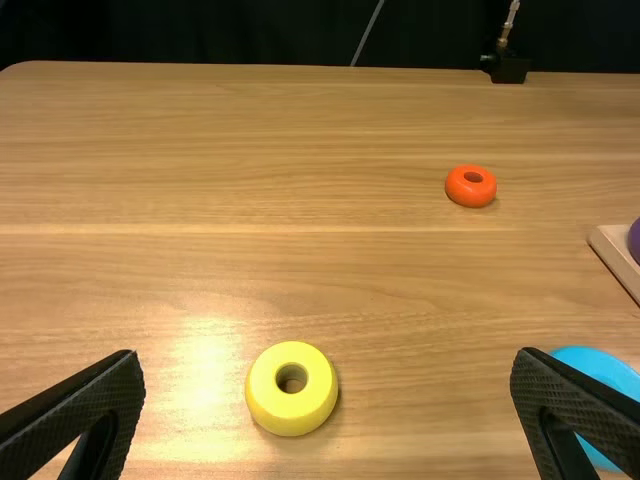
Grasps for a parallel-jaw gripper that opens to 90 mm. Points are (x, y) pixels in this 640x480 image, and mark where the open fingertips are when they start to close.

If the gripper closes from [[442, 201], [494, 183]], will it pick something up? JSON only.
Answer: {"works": true}

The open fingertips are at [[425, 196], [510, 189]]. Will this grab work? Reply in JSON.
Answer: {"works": true}

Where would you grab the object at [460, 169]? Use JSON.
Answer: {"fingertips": [[433, 181], [505, 202]]}

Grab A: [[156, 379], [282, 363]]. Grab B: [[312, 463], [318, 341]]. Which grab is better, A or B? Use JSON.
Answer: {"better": "B", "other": "finger_hits_object"}

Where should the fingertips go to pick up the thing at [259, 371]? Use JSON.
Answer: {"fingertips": [[226, 400], [355, 390]]}

